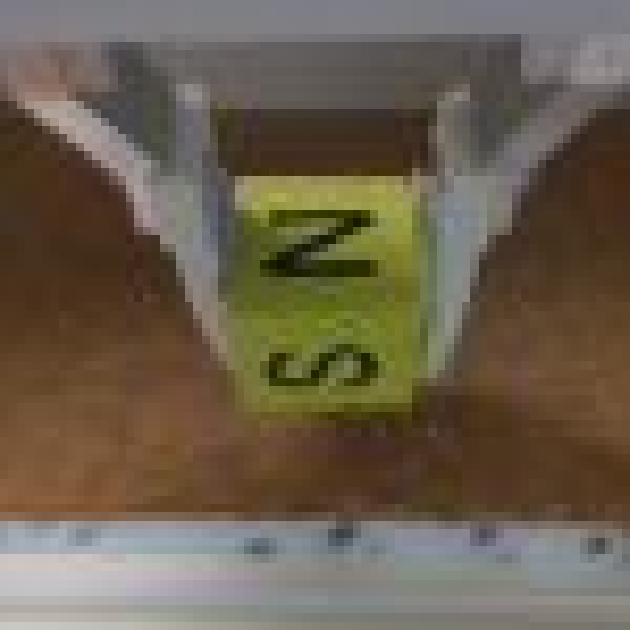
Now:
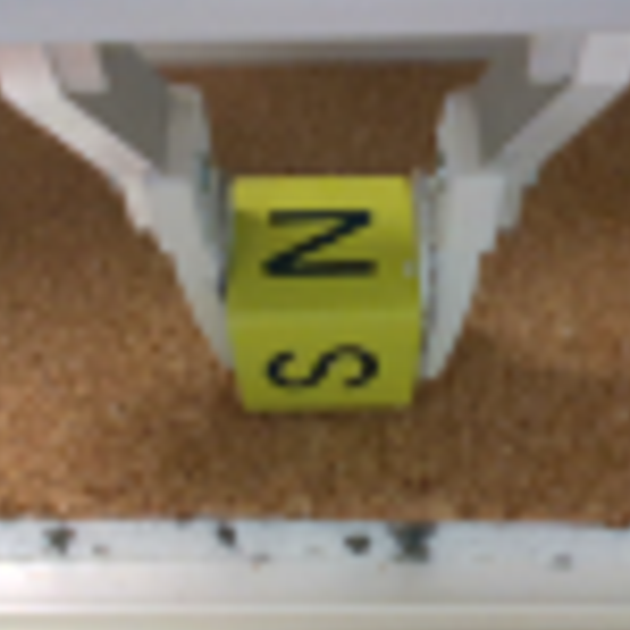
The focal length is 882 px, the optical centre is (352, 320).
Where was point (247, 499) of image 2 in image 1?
[494, 506]
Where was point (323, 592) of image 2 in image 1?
[563, 586]
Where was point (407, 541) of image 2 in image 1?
out of view
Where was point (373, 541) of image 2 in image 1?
[604, 543]
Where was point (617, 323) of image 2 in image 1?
out of view
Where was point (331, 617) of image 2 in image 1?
[576, 607]
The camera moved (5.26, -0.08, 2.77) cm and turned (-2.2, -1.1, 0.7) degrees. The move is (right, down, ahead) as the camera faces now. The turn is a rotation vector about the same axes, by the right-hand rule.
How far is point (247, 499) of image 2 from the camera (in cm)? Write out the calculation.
Same point in image 1: (494, 506)
Lens distortion: small
With the camera's turn undone = (494, 506) rotated by (2.2, 1.1, -0.7) degrees = (512, 470)
Shift in x = 512 - 247 = 265 px
Pixels from centre = 512 - 352 = 160 px
Depth = (focal length * move right - pixels from centre * move ahead) / shift = (882 * 5.26 - 160 * 2.77) / 265 = (4639.32 - 443.2) / 265 = 4196.12 / 265 = 15.8 cm
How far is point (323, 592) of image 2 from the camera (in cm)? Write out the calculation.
Same point in image 1: (563, 586)
Lens distortion: small
With the camera's turn undone = (563, 586) rotated by (2.2, 1.1, -0.7) degrees = (582, 548)
Shift in x = 582 - 323 = 259 px
Pixels from centre = 582 - 352 = 230 px
Depth = (focal length * move right - pixels from centre * move ahead) / shift = (882 * 5.26 - 230 * 2.77) / 259 = (4639.32 - 637.1) / 259 = 4002.22 / 259 = 15.5 cm
